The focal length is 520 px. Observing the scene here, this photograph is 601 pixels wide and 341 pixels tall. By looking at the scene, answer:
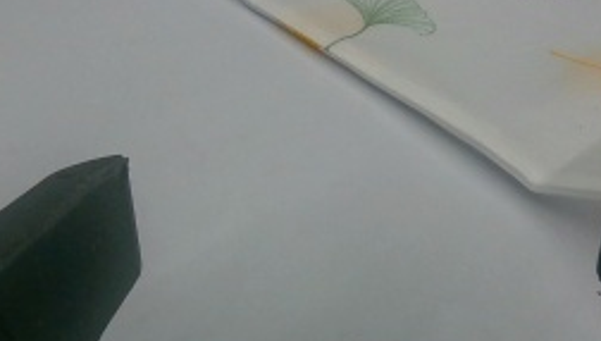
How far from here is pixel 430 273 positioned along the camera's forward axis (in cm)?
15.5

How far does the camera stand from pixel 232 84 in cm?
23.2

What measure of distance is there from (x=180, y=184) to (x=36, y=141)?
6.9 centimetres

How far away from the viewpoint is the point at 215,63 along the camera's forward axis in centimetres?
24.5

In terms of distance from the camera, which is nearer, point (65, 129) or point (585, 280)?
point (585, 280)

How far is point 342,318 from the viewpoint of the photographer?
0.147 metres

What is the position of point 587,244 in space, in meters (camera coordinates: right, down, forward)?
(0.092, 0.024, 0.158)

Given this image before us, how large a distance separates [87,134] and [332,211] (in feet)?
0.354

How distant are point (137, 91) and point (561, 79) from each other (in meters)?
0.184

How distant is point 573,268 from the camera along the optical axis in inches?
6.00

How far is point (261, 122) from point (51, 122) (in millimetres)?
88

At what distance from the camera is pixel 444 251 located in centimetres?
16.1

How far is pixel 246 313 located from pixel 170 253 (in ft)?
0.115

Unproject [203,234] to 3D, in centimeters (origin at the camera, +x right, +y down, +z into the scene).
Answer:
(-3.2, 2.2, 17.3)

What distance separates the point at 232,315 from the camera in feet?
0.494

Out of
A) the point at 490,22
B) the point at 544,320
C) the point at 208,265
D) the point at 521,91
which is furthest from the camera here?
the point at 490,22

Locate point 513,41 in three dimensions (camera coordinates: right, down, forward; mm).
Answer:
(99, -60, 237)

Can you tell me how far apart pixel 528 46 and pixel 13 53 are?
0.809 feet

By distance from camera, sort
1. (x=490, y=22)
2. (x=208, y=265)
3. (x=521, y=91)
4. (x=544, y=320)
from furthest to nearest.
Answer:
(x=490, y=22) → (x=521, y=91) → (x=208, y=265) → (x=544, y=320)

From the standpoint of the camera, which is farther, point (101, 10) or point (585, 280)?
point (101, 10)

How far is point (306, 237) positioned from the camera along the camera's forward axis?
0.555ft

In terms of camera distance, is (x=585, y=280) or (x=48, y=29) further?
(x=48, y=29)

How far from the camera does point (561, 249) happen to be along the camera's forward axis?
6.19 inches
